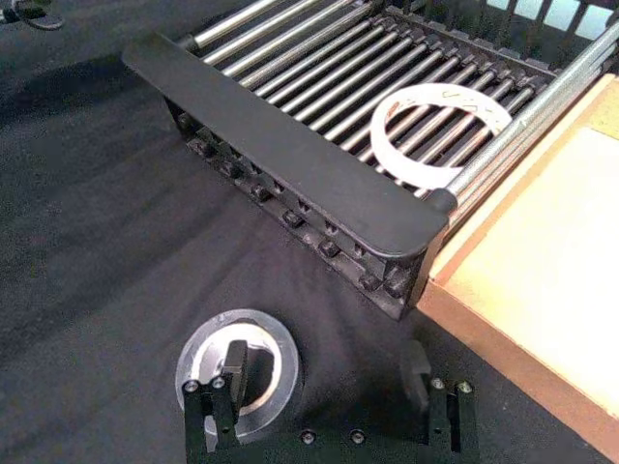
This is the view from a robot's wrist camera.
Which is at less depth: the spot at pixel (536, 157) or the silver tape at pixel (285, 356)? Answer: The silver tape at pixel (285, 356)
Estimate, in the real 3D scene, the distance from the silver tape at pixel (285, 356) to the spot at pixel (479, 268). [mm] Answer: Approx. 124 mm
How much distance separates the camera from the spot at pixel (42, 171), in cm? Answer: Approx. 30.5 cm
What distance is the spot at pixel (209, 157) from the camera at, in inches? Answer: Approx. 11.4 in
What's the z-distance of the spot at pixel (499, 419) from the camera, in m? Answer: Approx. 0.180 m
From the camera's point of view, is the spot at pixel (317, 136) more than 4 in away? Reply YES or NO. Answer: YES
